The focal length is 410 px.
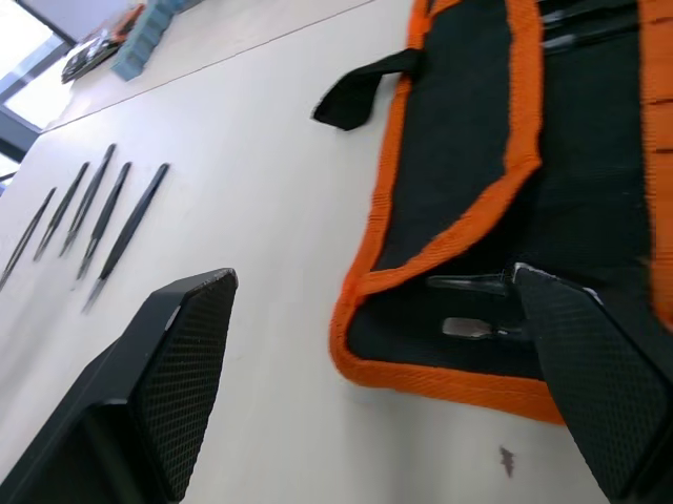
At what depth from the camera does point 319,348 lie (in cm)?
15.7

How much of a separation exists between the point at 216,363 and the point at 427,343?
0.069m

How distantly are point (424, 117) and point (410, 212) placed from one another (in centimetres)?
4.8

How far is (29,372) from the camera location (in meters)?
0.286

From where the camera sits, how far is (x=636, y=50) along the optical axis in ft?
0.435

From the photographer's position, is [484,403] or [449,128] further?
[449,128]

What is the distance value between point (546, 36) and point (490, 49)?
0.068 feet

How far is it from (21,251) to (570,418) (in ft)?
1.648

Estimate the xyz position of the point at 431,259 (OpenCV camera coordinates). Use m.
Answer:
(0.032, 0.003, 0.137)

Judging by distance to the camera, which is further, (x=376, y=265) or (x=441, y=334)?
(x=376, y=265)

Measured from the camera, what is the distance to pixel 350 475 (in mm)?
129

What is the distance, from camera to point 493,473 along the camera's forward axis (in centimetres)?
10.8

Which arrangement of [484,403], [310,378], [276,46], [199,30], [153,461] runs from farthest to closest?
[199,30] > [276,46] > [310,378] > [484,403] > [153,461]

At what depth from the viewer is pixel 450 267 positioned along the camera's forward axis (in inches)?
5.32

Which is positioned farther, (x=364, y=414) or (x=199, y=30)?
(x=199, y=30)

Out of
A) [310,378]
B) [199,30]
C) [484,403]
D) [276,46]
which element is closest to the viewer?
[484,403]

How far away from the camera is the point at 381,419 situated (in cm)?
13.2

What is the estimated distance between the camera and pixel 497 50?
165 mm

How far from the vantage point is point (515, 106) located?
0.481 feet

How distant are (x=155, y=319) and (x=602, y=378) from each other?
0.248 ft

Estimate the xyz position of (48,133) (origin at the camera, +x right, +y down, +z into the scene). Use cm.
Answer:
(-43.3, -17.6, 61.4)

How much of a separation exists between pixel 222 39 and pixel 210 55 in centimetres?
2.0

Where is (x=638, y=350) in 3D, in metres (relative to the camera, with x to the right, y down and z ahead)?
(0.045, 0.015, 0.061)
